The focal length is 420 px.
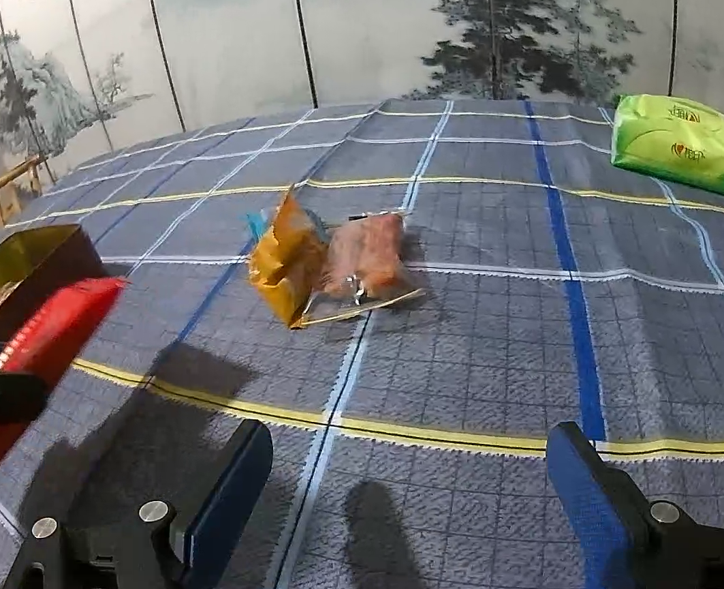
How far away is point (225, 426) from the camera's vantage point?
0.171 metres

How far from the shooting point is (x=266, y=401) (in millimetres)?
178

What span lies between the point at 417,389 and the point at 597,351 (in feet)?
0.275

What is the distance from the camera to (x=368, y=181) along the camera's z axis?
1.112ft

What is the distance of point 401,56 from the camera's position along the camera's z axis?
94.5 centimetres

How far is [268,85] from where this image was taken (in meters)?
1.099

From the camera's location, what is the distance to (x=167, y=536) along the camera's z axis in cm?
6.8

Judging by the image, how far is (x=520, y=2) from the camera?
0.765 metres

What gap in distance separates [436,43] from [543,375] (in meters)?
0.988

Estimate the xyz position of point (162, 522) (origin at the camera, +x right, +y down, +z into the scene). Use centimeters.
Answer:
(-4.2, 4.5, 6.9)

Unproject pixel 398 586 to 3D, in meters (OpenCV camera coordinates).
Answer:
(0.009, 0.092, 0.109)

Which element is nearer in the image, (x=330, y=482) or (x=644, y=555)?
(x=644, y=555)

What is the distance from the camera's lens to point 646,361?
0.154 metres

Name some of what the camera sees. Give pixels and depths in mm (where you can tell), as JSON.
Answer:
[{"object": "green pack", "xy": [680, 150], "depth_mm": 259}, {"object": "red packet", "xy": [57, 327], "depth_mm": 140}, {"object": "tablecloth", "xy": [541, 327], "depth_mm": 183}, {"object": "tin", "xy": [25, 253]}]

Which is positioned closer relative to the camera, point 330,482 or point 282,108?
point 330,482

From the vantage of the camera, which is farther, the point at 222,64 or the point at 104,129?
the point at 104,129

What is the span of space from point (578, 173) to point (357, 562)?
32.1 cm

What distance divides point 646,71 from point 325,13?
0.847m
